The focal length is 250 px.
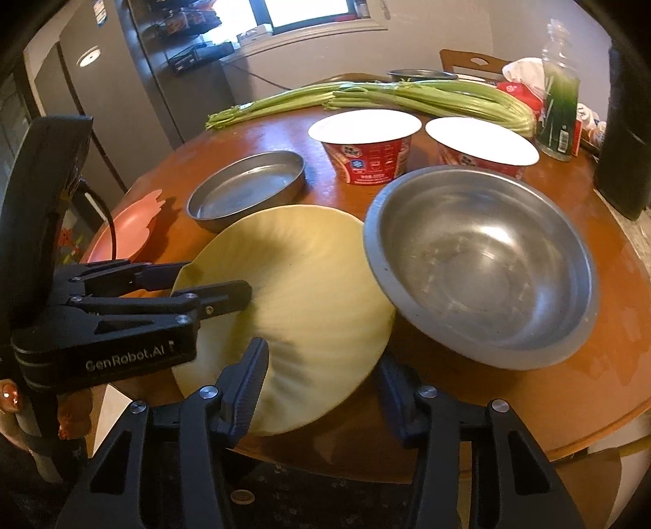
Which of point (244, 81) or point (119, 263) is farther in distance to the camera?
point (244, 81)

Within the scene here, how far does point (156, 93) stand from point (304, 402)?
3.737 ft

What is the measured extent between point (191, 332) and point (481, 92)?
46.2 cm

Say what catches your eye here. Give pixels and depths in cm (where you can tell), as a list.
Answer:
- yellow plate [301,293]: 15.6 cm
- flask [623,134]

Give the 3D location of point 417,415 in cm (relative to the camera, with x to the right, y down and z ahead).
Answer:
(3.2, 4.5, 6.9)

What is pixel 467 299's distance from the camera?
0.135m

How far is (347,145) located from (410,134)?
0.180 feet

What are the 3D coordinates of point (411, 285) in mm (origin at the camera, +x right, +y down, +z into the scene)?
(53, 5, 142)

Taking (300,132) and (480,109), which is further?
(300,132)

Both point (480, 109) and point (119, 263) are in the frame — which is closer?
point (119, 263)

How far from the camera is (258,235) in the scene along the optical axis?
0.595 feet

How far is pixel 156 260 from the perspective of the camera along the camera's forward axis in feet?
0.761

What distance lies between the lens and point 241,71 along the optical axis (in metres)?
1.015

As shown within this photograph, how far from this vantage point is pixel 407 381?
83 mm

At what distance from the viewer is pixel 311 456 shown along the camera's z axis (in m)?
0.101

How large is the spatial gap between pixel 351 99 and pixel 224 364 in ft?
1.685

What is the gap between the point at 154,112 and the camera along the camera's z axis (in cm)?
65.0

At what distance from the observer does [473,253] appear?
6.01 inches
